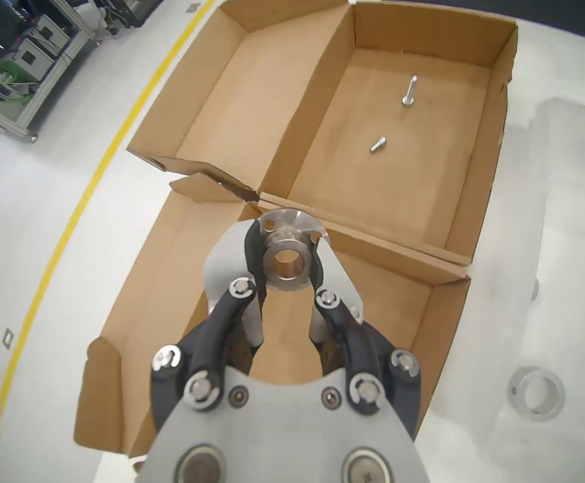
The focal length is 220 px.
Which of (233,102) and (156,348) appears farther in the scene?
(233,102)

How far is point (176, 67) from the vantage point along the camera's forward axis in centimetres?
33.6

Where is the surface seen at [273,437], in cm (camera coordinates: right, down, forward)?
(-0.3, 4.7, 5.1)

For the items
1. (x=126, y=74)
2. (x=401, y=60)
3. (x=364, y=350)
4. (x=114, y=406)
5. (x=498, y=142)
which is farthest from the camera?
(x=126, y=74)

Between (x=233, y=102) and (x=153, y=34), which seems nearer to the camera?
(x=233, y=102)

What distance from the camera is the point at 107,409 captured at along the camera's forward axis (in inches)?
9.37

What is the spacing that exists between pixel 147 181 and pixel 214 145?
1.24m

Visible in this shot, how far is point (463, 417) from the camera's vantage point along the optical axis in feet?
0.66

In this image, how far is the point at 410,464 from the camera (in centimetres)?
4.6

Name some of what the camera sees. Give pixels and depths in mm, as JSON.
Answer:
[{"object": "metal flanged bushing", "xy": [286, 225], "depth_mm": 127}]

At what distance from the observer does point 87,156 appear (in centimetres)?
151.4

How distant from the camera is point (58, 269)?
1336 mm

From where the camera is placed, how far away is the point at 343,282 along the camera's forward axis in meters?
0.10

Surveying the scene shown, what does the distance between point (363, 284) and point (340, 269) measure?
166 mm

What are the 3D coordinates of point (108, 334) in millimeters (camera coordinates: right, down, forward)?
(-317, 162, 374)

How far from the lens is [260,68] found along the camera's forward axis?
324 mm

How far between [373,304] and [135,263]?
39.3 cm

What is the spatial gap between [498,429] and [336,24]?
507 mm
